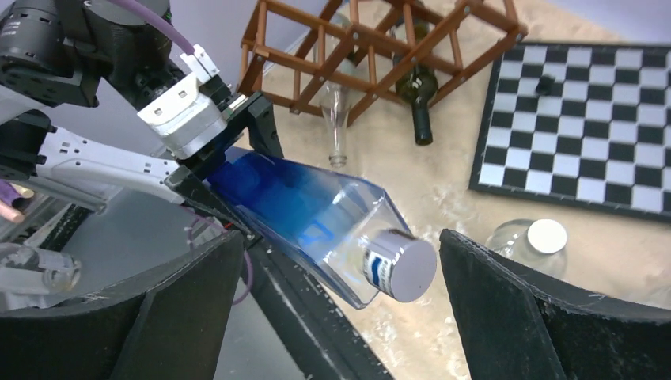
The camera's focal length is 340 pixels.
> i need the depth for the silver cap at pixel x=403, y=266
19.2 centimetres
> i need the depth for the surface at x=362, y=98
63.1 centimetres
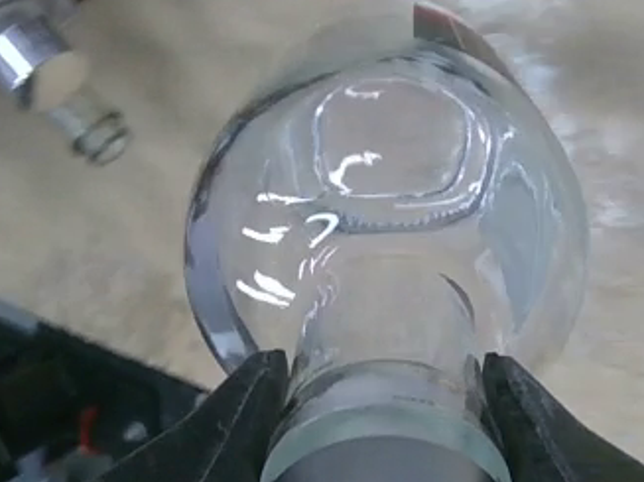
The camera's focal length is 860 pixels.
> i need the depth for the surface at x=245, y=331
16.8 centimetres
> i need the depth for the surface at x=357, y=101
16.9 centimetres
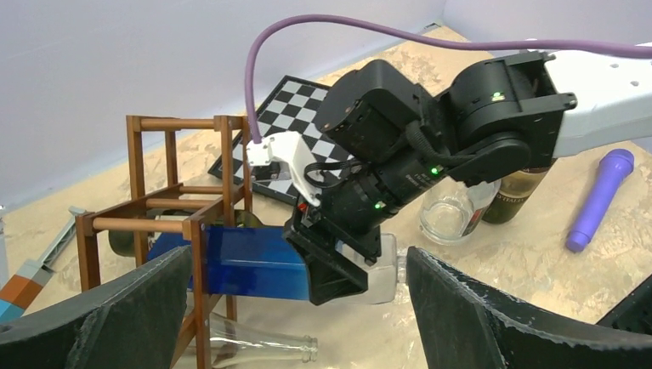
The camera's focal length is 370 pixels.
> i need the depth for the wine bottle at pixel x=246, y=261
38.9 centimetres
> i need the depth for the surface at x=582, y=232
58.4 centimetres
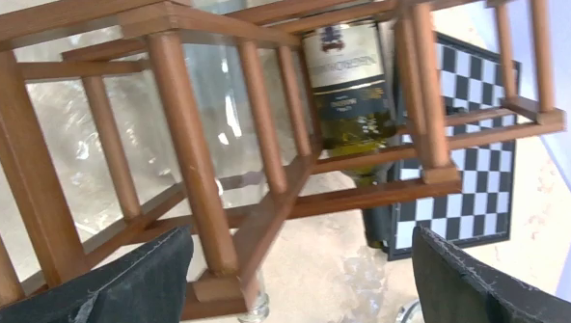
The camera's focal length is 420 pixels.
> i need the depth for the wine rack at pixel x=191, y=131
15.9 centimetres
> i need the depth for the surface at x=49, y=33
16.1 centimetres
